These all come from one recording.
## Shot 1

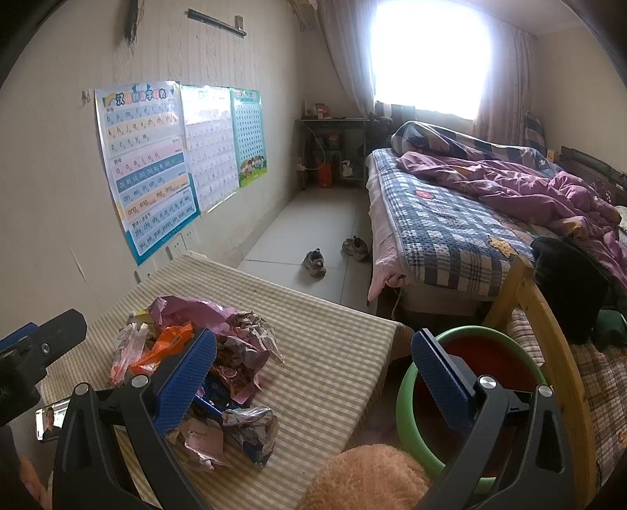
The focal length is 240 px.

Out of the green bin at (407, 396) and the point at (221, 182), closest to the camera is the green bin at (407, 396).
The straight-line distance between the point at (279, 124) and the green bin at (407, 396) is 194.9 centimetres.
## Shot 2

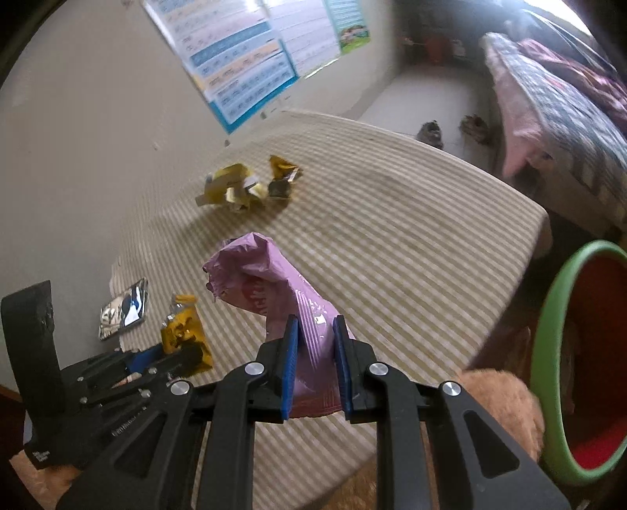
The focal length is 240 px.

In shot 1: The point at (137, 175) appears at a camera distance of 58.4 centimetres.
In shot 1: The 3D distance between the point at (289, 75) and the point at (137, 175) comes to 179.9 centimetres.
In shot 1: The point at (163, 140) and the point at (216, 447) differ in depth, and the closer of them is the point at (216, 447).
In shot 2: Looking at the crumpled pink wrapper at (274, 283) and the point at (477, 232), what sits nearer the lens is the crumpled pink wrapper at (274, 283).
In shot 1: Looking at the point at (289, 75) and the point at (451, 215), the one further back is the point at (289, 75).
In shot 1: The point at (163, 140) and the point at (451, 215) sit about 99.1 centimetres from each other.
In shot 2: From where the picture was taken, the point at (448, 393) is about 6.2 centimetres away.
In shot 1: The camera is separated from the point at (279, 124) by 167.2 centimetres.
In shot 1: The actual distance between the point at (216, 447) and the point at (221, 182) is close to 112.3 centimetres.
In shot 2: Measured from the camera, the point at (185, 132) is 51.2 centimetres away.
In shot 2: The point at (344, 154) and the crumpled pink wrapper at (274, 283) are 25.4 centimetres apart.
